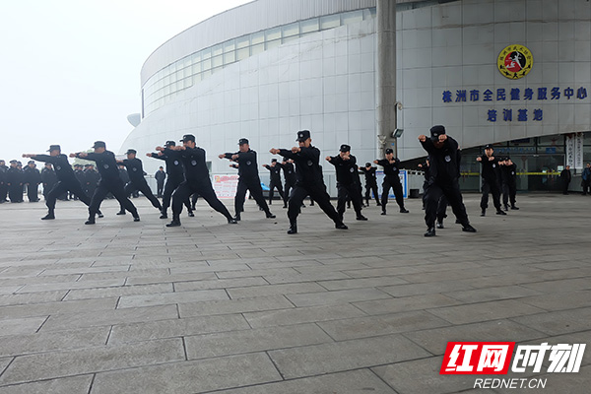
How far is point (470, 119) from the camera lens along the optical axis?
25.4 metres

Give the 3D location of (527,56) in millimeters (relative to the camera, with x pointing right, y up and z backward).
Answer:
(12602, 7626, -24812)

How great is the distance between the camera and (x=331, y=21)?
93.6ft

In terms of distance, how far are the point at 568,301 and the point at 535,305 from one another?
33 cm

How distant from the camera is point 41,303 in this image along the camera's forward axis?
365 cm

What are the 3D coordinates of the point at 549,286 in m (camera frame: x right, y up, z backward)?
(2.25, -0.79, -4.05)

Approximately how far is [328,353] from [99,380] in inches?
46.3

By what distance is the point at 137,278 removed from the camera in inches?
181

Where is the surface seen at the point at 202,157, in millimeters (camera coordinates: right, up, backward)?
(-2079, 891, -10203)

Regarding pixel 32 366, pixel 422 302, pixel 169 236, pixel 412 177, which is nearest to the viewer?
pixel 32 366

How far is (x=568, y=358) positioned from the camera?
242 centimetres

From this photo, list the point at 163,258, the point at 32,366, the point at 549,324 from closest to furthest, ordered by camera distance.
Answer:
the point at 32,366
the point at 549,324
the point at 163,258

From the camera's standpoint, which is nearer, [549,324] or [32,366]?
[32,366]

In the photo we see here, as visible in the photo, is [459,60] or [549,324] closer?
[549,324]

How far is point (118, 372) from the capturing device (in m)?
2.31

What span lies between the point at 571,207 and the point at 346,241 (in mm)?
11601

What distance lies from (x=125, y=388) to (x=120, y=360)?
0.37 metres

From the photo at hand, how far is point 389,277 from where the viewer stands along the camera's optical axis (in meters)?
4.50

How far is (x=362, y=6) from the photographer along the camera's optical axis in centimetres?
2759

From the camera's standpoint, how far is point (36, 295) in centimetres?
394

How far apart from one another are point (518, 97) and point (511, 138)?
2280mm

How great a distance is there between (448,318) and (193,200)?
13691mm

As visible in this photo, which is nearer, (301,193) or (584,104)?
(301,193)
